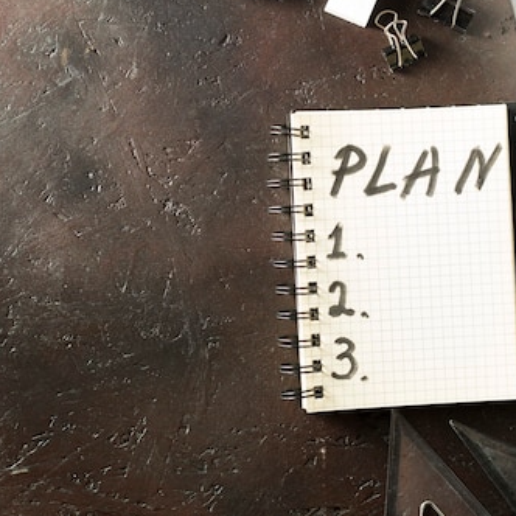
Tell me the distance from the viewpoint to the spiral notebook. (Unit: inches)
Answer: 26.3
